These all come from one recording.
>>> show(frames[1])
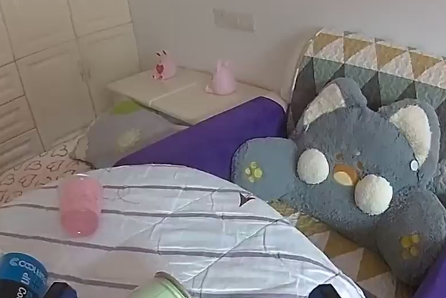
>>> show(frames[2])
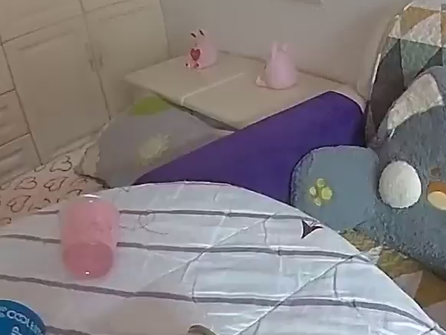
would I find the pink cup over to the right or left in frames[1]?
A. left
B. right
A
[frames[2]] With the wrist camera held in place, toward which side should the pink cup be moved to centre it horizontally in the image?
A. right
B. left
A
